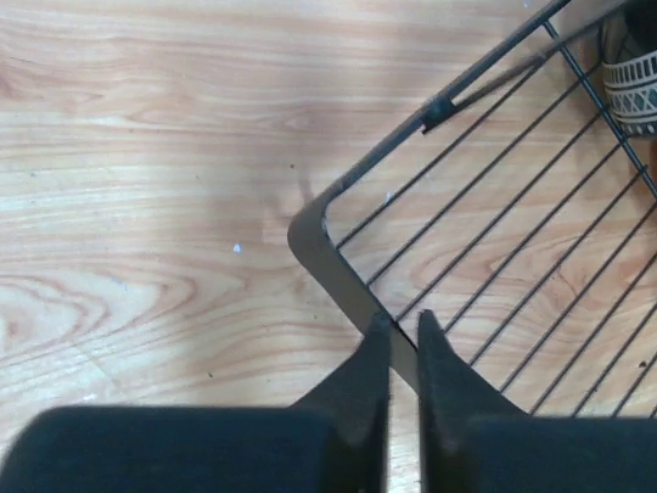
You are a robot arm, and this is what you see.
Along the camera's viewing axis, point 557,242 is 0.24 m out.
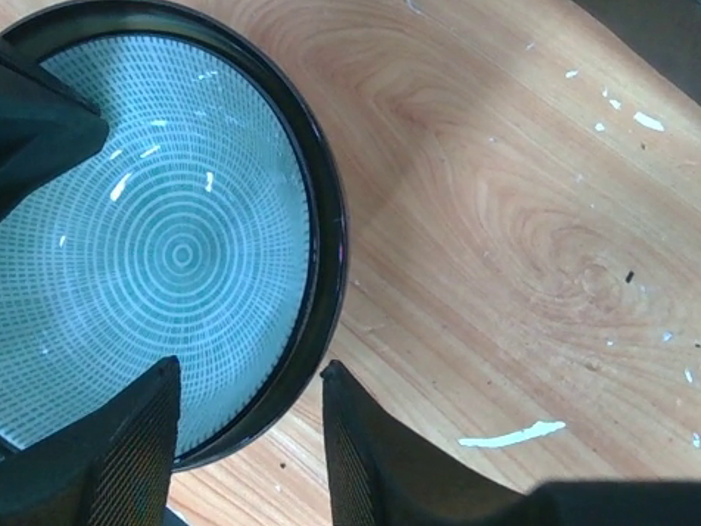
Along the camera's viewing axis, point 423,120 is 0.21 m out.
